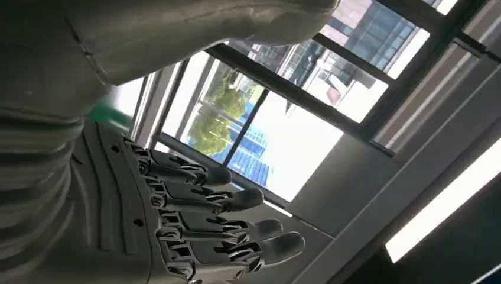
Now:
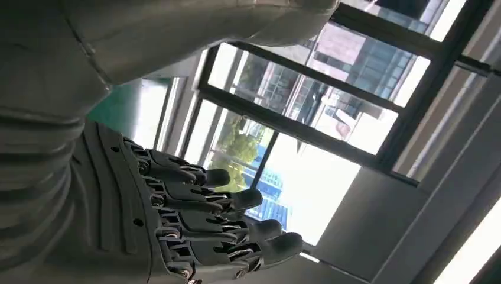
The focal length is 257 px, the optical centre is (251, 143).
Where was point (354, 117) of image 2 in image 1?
[347, 84]
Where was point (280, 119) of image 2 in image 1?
[273, 78]
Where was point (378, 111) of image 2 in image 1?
[370, 81]
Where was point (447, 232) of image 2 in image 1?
[411, 201]
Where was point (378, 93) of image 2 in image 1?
[374, 62]
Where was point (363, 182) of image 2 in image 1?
[343, 148]
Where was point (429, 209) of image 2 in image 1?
[399, 179]
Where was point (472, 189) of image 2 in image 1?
[441, 165]
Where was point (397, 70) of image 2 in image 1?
[398, 41]
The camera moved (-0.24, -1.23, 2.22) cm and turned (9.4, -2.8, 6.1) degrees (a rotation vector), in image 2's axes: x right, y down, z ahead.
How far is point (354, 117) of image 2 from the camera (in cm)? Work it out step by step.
Same point in image 1: (347, 84)
Lens distortion: small
With the camera's turn undone = (347, 84) rotated by (-9.4, 2.8, -6.1) degrees = (354, 116)
Parallax in y = 116 − 117 = -1 px, too small to triangulate
Depth ≈ 217.2 cm
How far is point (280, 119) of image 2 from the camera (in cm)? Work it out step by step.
Same point in image 1: (273, 78)
Lens distortion: small
With the camera's turn undone = (273, 78) rotated by (-9.4, 2.8, -6.1) degrees = (280, 119)
Parallax in x = 280 − 280 = 0 px, too small to triangulate
Depth ≈ 232.8 cm
